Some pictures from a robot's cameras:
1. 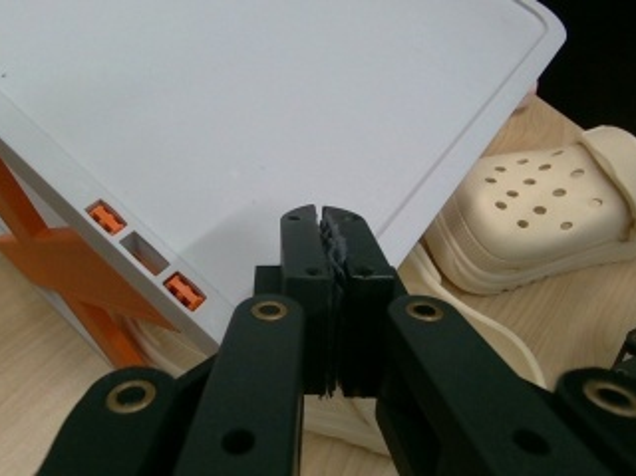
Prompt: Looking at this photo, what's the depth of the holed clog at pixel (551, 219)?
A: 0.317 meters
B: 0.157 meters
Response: A

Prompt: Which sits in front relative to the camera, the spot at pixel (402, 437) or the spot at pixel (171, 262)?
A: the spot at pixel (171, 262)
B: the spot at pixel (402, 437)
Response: B

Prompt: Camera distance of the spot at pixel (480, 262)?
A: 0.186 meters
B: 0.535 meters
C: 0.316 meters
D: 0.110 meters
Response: C

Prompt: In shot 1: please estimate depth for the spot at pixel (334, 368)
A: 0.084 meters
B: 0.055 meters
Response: A

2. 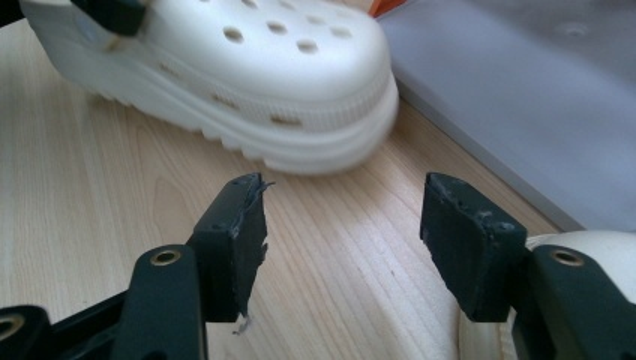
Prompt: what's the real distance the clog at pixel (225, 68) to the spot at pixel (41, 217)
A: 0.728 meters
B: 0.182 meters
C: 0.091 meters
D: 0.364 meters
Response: B

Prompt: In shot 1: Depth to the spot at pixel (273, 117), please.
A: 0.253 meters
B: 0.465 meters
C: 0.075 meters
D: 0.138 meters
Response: D

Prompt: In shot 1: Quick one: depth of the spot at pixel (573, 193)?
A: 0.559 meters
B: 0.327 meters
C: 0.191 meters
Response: B

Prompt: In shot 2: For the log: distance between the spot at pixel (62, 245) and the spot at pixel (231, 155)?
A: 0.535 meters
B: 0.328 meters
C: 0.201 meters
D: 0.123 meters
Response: D

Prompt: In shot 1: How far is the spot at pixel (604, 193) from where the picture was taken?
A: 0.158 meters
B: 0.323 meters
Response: B

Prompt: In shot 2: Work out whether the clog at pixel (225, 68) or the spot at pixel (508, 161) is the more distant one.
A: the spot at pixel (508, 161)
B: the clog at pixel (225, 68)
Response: A

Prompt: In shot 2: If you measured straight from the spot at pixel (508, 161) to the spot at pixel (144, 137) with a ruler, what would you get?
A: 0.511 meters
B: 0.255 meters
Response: B

